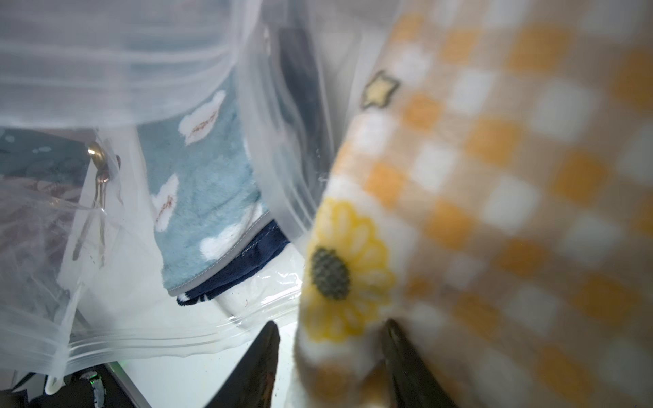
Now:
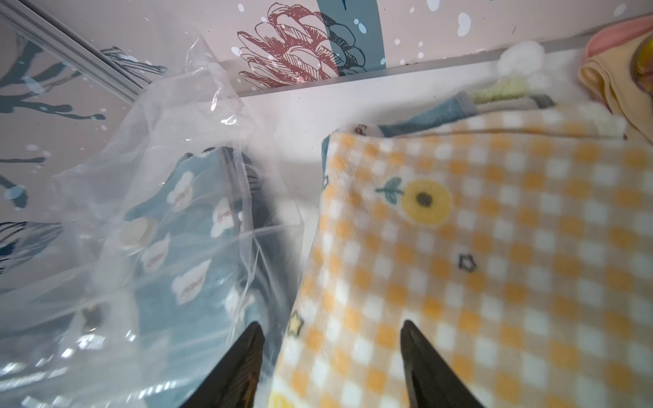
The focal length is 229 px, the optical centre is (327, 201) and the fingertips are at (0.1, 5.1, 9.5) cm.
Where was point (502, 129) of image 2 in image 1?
out of view
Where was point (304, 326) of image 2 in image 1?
[400, 91]
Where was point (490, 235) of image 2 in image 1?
out of view
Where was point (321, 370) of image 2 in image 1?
[438, 161]
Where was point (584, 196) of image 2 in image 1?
out of view
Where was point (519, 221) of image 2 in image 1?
out of view
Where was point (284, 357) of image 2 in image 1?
[355, 143]
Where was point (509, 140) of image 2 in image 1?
out of view
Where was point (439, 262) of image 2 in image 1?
out of view
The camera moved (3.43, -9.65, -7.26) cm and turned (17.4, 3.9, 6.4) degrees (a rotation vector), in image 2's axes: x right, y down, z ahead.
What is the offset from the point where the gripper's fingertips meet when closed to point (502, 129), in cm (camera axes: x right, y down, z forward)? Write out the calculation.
Same point in image 1: out of view, so can't triangulate
Depth by eye ≈ 17.9 cm
Right of the camera ≈ 13.7 cm
Down from the camera ≈ -5.3 cm
From the fingertips = (right, down, depth) - fingertips = (13.7, -5.3, 17.9) - (0.1, 5.1, 9.5) = (13.6, -10.4, 8.4) cm
Between the fingers? no
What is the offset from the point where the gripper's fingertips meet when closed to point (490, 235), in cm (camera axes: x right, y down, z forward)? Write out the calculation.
Same point in image 1: out of view, so can't triangulate
Depth by eye ≈ 15.5 cm
Right of the camera ≈ 11.0 cm
Down from the camera ≈ 2.1 cm
From the fingertips = (right, down, depth) - fingertips = (11.0, 2.1, 15.5) - (0.1, 5.1, 9.5) = (10.9, -3.0, 6.0) cm
Between the fingers? no
